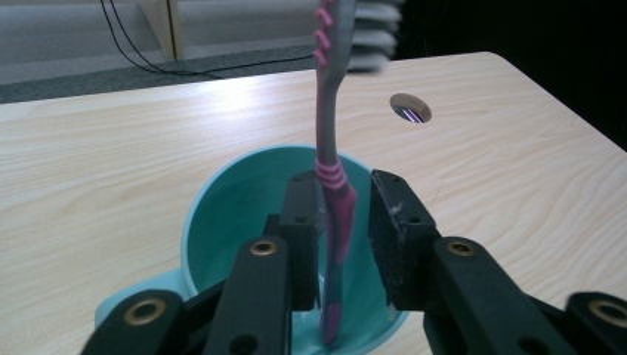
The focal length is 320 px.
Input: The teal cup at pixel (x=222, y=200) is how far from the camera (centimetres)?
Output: ~12 centimetres
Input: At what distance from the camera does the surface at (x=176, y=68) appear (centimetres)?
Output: ~134 centimetres
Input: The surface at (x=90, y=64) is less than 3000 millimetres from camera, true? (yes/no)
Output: Yes
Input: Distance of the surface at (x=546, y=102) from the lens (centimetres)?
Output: ~43 centimetres
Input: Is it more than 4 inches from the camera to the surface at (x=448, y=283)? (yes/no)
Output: No
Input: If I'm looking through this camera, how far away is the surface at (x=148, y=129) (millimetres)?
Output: ~260 millimetres
